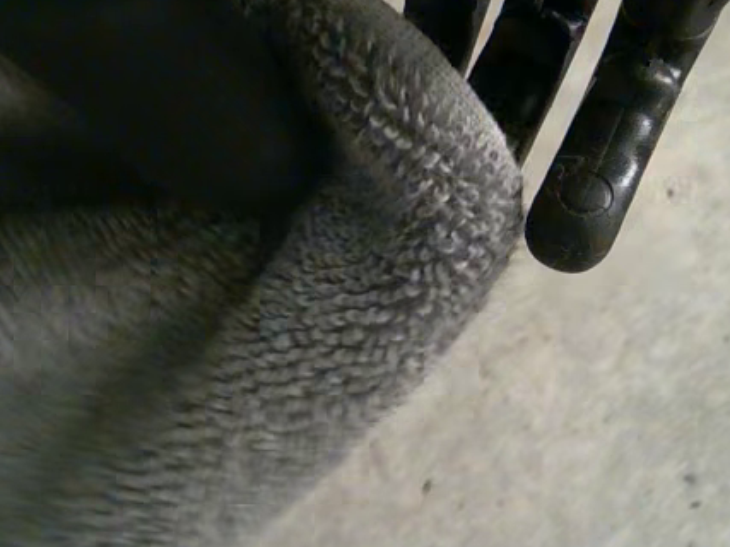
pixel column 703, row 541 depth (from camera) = 61.4 centimetres
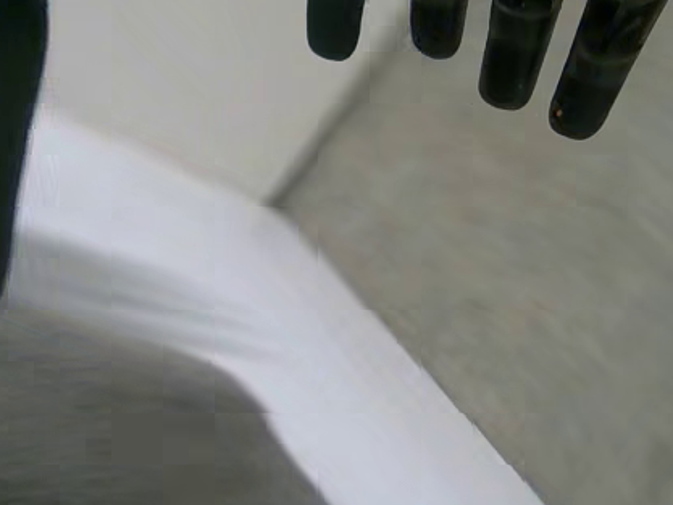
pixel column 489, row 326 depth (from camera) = 70.3 centimetres
